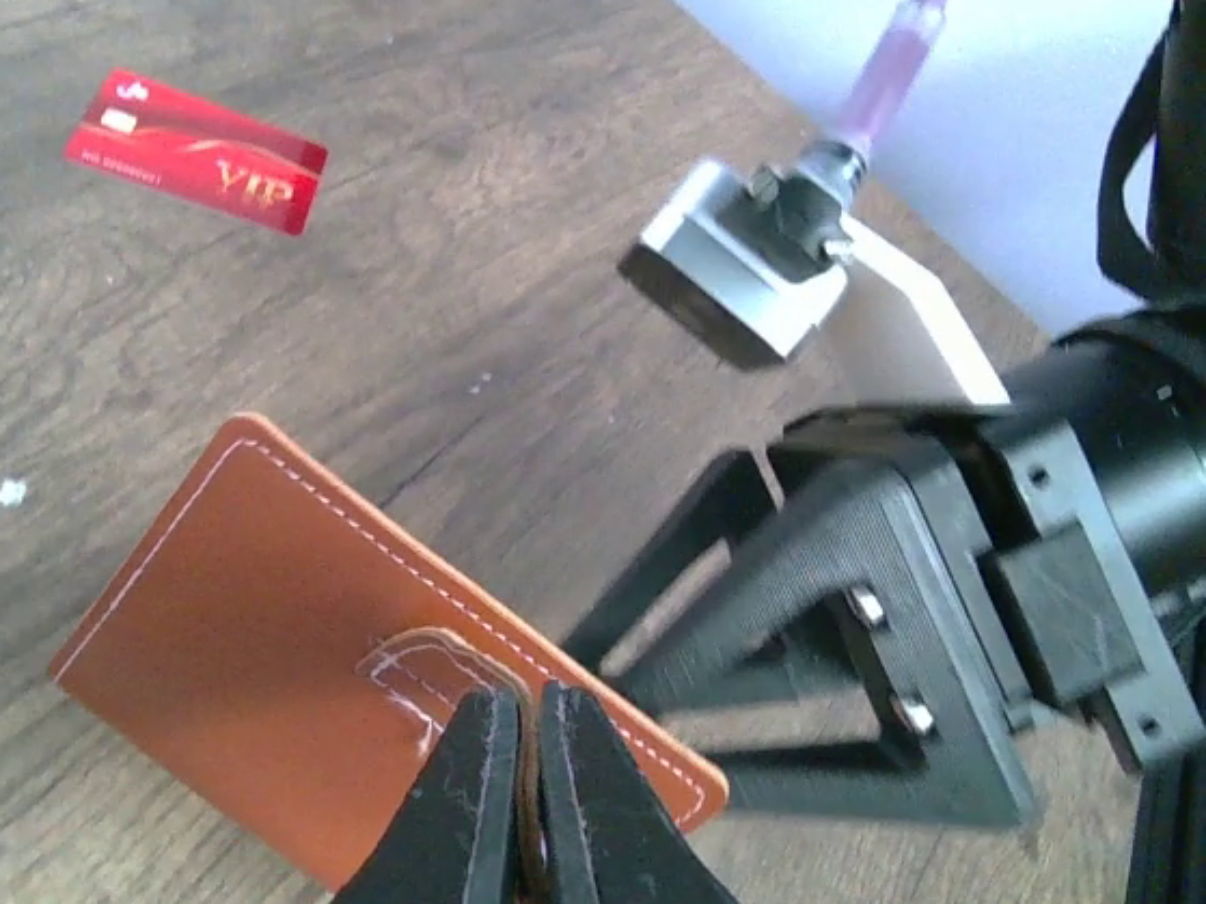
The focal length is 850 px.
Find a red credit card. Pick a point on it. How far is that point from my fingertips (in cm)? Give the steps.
Where the fingertips would meet: pixel (529, 740), depth: about 9.5 cm
Red credit card: pixel (154, 134), depth: about 31.5 cm
Ahead = object depth - fingertip depth = 31.5 - 9.5 = 22.0 cm
Right of the fingertips: about -14.0 cm
Down from the fingertips: about -14.6 cm
Total distance = sqrt(ahead^2 + right^2 + down^2) = sqrt(22.0^2 + (-14.0)^2 + (-14.6)^2) = 29.9 cm
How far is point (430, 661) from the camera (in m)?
0.134
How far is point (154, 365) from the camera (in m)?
0.268
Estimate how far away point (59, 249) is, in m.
0.276
